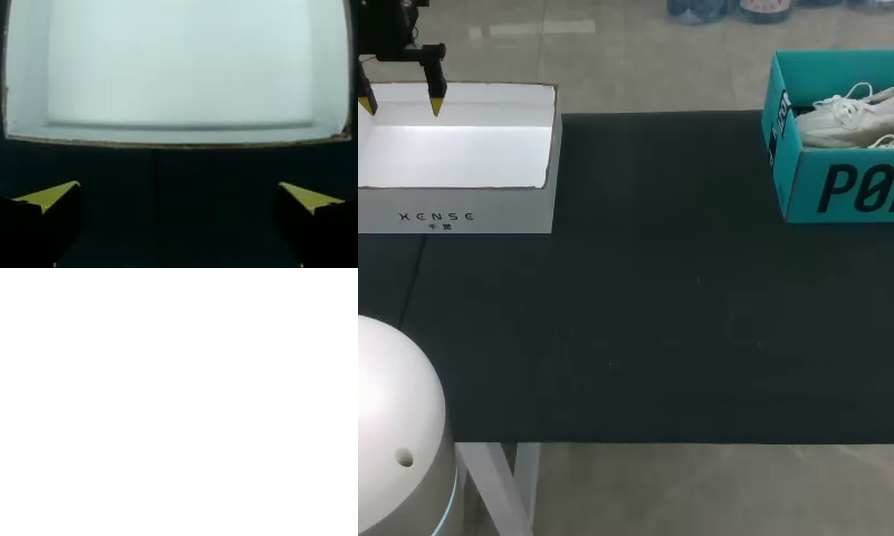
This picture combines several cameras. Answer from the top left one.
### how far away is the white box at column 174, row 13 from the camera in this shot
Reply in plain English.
Close to 327 mm.

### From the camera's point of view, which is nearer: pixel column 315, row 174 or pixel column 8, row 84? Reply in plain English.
Pixel column 8, row 84 is closer.

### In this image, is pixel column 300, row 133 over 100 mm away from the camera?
yep

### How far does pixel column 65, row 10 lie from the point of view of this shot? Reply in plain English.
The camera is 325 mm from pixel column 65, row 10.

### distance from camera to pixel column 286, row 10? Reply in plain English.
324 mm.

